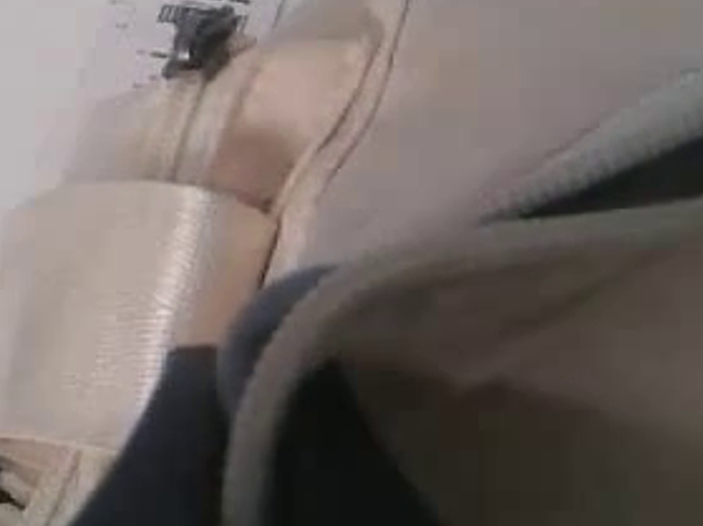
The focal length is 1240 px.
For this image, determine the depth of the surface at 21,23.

about 44.1 centimetres

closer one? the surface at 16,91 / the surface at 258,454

the surface at 258,454

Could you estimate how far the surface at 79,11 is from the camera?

about 44.0 centimetres

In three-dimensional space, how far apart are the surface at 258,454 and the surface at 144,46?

about 34.7 centimetres

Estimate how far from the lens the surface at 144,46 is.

about 42.9 centimetres

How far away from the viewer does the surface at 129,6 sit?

about 43.9 centimetres

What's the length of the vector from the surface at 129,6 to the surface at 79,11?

about 1.9 centimetres

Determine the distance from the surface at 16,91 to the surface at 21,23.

about 3.2 centimetres

